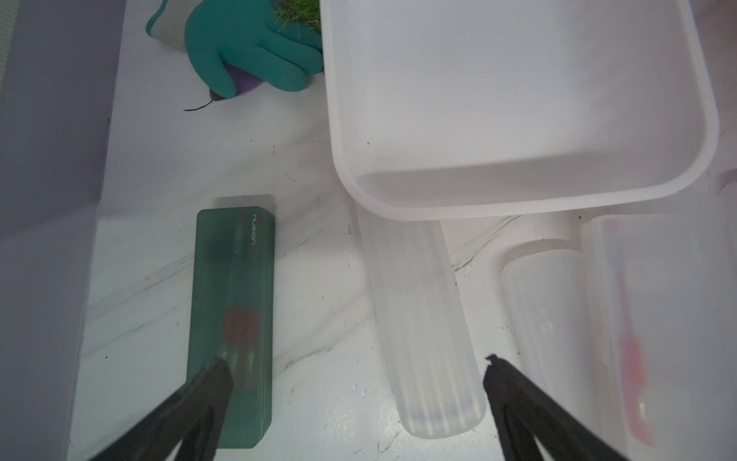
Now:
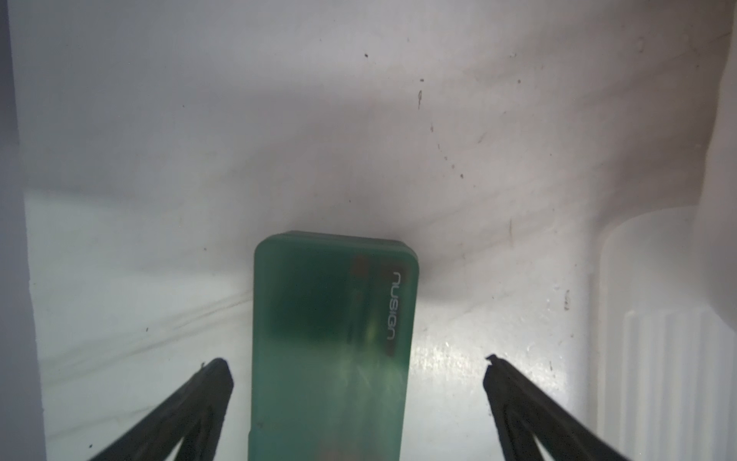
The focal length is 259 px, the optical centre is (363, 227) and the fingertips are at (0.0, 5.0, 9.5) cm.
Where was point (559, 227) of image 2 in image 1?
[339, 196]
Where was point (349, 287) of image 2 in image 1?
[236, 225]
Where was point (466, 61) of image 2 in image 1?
[290, 137]
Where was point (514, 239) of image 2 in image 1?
[320, 204]
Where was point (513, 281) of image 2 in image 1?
[323, 224]
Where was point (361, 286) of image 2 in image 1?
[241, 224]
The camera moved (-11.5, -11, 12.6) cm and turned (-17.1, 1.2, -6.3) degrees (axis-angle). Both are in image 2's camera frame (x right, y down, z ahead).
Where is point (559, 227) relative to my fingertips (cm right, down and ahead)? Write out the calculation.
In image 1: (339, 196)
Lens distortion: small
Without the rotation = (339, 196) rotated by (17.1, -1.2, 6.3) degrees = (340, 109)
Disparity in x = 340 - 559 = -219 px
Pixels from centre = 340 - 363 = -23 px
Depth = (focal length * move right - pixels from centre * move ahead) / disparity = (259 * (-11.5) - (-23) * 12.6) / (-219) = (-2978.5 - (-289.8)) / (-219) = -2688.7 / (-219) = 12.3 cm
Right of the camera = (x - centre x) * depth / focal length = (559 - 363) * 12.3 / 259 = 9.3 cm
Down from the camera = (y - centre y) * depth / focal length = (227 - 227) * 12.3 / 259 = 0.0 cm
Offset = (right, down, depth) - fingertips = (9.3, 0.0, 12.3) - (0.0, 5.0, 9.5) = (9.3, -5.0, 2.8) cm
Is that point where the fingertips would close? no
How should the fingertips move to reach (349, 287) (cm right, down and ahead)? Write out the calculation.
In image 1: (236, 225)
Lens distortion: small
Without the rotation = (236, 225) rotated by (17.1, -1.2, 6.3) degrees = (227, 129)
Disparity in y = 129 - 287 = -158 px
Pixels from centre = 129 - 227 = -98 px
Depth = (focal length * move down - pixels from centre * move ahead) / disparity = (259 * (-11) - (-98) * 12.6) / (-158) = (-2849 - (-1234.8)) / (-158) = -1614.2 / (-158) = 10.2 cm
Right of the camera = (x - centre x) * depth / focal length = (349 - 363) * 10.2 / 259 = -0.6 cm
Down from the camera = (y - centre y) * depth / focal length = (287 - 227) * 10.2 / 259 = 2.4 cm
Offset = (right, down, depth) - fingertips = (-0.6, 2.4, 10.2) - (0.0, 5.0, 9.5) = (-0.6, -2.6, 0.7) cm
Is that point where the fingertips would close? no
